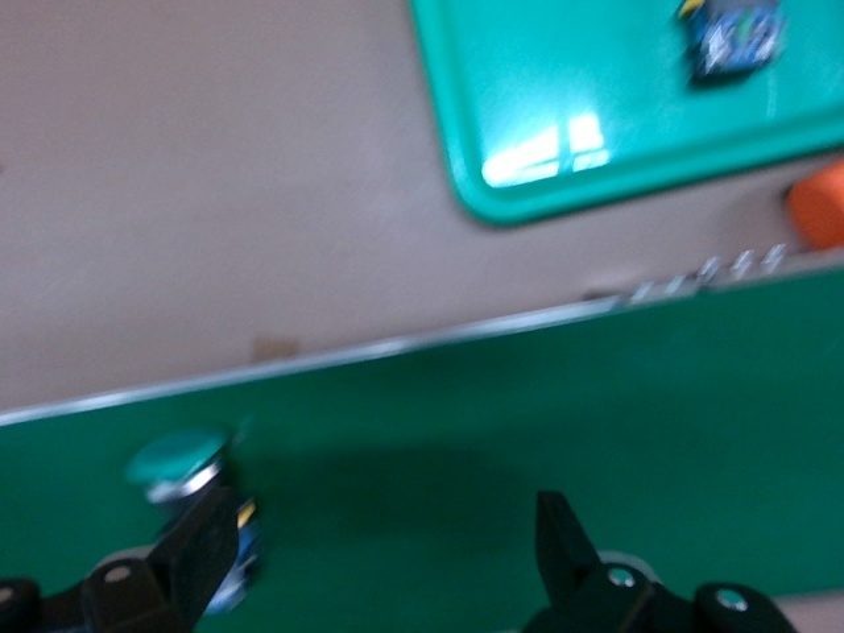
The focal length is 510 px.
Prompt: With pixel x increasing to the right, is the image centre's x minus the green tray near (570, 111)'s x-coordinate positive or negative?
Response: Negative.

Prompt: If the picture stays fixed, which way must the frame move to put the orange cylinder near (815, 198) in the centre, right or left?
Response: Right.

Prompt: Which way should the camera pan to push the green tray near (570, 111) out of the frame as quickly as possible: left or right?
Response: Left.

